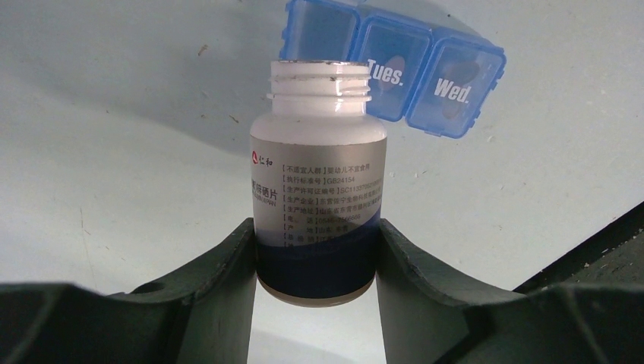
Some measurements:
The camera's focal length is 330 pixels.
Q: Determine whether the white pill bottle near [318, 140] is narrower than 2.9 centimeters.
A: No.
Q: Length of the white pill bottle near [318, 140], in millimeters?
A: Approximately 83 millimeters.
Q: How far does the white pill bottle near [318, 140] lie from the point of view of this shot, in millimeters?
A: It's 100 millimeters away.
